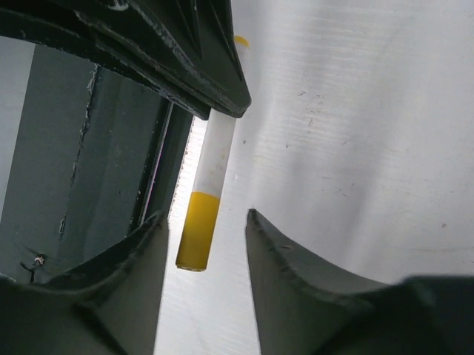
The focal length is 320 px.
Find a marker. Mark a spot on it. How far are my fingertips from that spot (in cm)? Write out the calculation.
Where the fingertips would meet: at (206, 218), depth: about 14.9 cm
Marker: at (194, 248), depth: about 12.4 cm
Forward = object depth - fingertip depth = 12.4 - 14.9 = -2.5 cm
Right of the fingertips: about -0.5 cm
Down from the fingertips: about 0.9 cm
Total distance = sqrt(forward^2 + right^2 + down^2) = sqrt((-2.5)^2 + (-0.5)^2 + 0.9^2) = 2.7 cm
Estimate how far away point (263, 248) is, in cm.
10.0
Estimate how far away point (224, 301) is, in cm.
23.4
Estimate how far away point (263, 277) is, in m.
0.100
